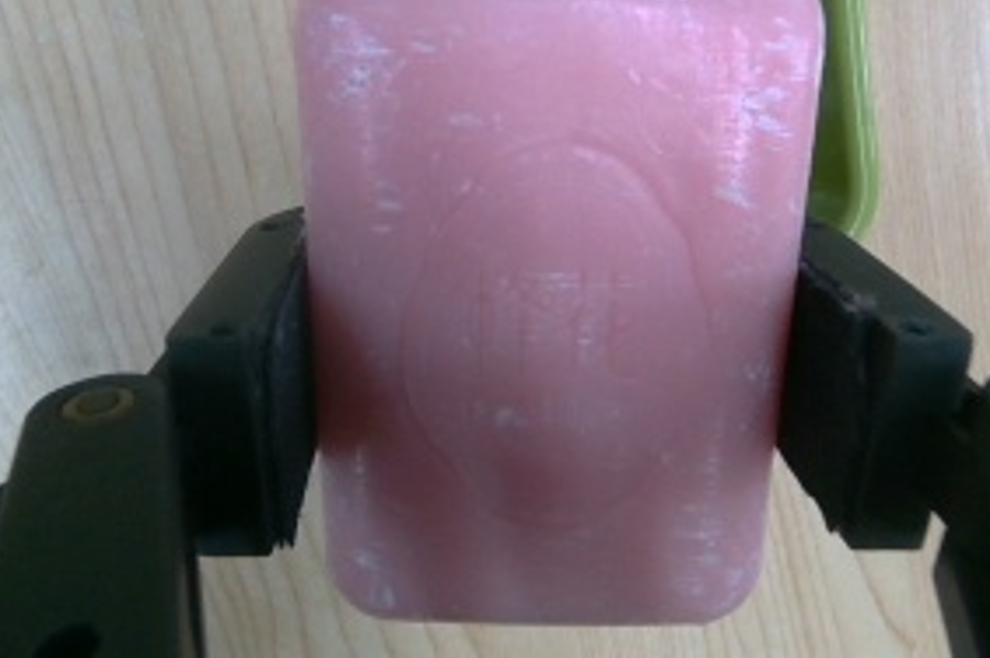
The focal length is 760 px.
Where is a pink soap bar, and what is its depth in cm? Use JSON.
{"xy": [561, 96], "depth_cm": 6.1}
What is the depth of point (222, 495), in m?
0.064
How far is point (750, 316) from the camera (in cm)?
6.5
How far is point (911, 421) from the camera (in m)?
0.067
